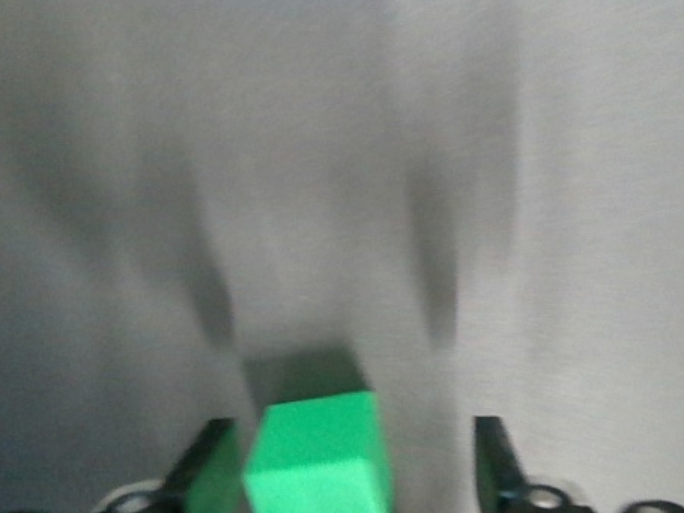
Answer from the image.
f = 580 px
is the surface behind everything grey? Yes, the surface is grey.
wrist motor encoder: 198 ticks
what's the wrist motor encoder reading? The wrist motor encoder reads 198 ticks.
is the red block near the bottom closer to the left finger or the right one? The block is green, not red, and it's closer to the left finger.
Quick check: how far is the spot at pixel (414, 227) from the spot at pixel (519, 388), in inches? 2.5 in
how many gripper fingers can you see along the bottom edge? Two gripper fingers are visible along the bottom edge.
